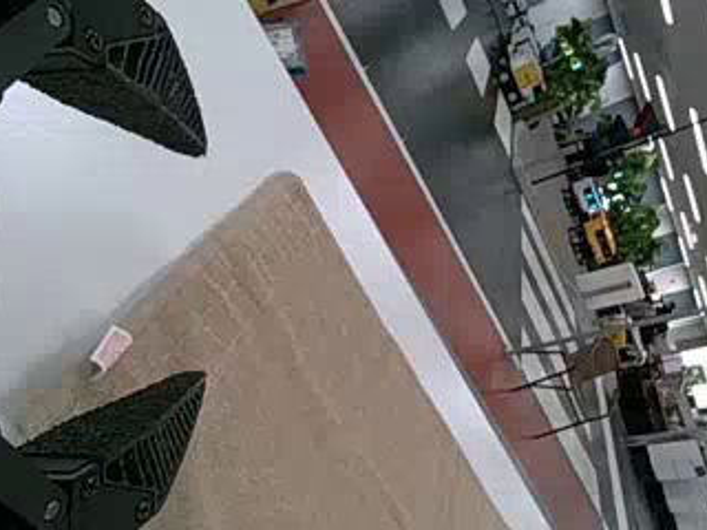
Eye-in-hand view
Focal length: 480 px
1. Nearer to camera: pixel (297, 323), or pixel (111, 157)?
pixel (111, 157)
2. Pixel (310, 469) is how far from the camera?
~39.7 centimeters
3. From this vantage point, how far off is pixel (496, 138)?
~628.3 centimeters
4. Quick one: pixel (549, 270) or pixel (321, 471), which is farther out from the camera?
pixel (549, 270)
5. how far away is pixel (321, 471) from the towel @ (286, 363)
~9.6 centimeters
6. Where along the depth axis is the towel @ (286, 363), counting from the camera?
~41.3 centimeters
